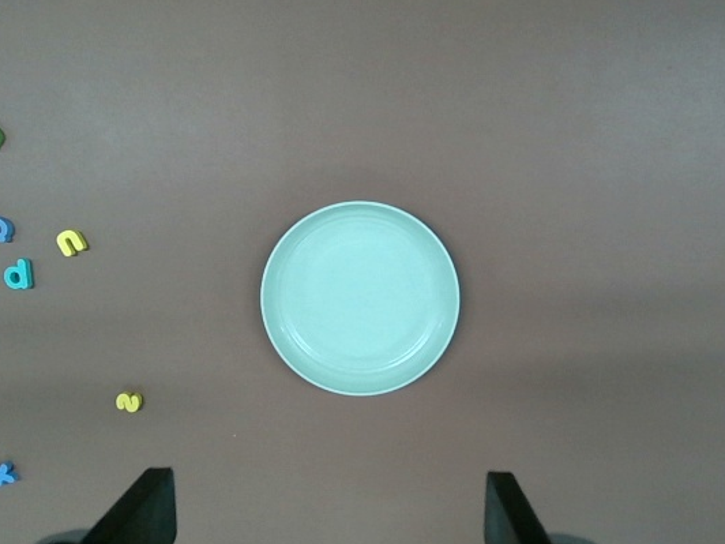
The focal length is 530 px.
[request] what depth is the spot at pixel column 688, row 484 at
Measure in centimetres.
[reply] 56.8 centimetres
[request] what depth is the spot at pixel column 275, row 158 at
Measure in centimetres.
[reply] 53.3 centimetres
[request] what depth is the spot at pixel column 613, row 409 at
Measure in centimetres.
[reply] 55.9 centimetres
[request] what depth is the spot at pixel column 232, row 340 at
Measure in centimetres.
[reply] 56.4 centimetres
